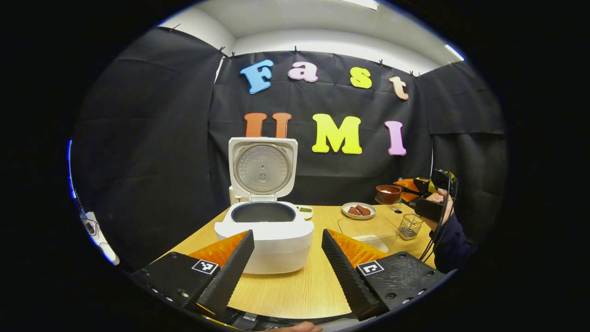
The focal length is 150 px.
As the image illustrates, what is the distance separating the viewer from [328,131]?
0.96m

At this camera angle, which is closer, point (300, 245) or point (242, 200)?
point (300, 245)

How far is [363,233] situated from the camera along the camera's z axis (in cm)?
52.1

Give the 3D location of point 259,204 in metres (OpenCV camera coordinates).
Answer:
(-0.123, 0.141, 0.487)

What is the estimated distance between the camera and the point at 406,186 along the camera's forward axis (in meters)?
0.36

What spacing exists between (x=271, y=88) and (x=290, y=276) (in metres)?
1.22

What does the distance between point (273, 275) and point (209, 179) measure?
0.92 m

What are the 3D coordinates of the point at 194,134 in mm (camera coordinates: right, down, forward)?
(-682, -259, 800)

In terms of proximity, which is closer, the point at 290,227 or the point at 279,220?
the point at 290,227

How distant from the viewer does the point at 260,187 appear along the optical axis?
0.51 metres

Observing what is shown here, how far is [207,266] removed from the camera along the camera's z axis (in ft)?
0.20

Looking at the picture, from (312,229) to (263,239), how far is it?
10.1cm

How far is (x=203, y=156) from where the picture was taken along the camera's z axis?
89.7cm

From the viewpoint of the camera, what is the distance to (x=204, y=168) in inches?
35.92

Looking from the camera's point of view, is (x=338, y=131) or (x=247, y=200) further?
(x=338, y=131)

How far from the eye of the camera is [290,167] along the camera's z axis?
1.692 ft

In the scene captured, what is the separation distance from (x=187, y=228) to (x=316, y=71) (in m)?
1.62

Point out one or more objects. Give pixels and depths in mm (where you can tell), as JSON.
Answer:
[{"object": "rice cooker", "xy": [265, 230], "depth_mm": 259}, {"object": "clear rice container", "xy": [368, 228]}]
